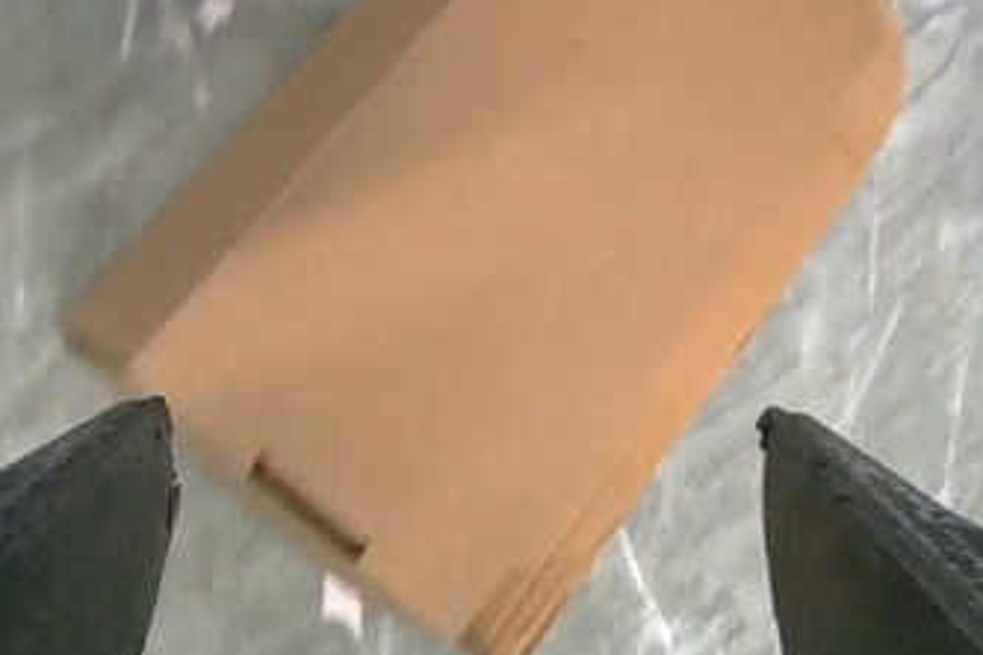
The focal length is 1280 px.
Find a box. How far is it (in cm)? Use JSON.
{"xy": [438, 302], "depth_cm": 25.3}
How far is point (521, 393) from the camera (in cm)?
26.6
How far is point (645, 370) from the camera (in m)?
0.283
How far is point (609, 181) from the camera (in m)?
0.273
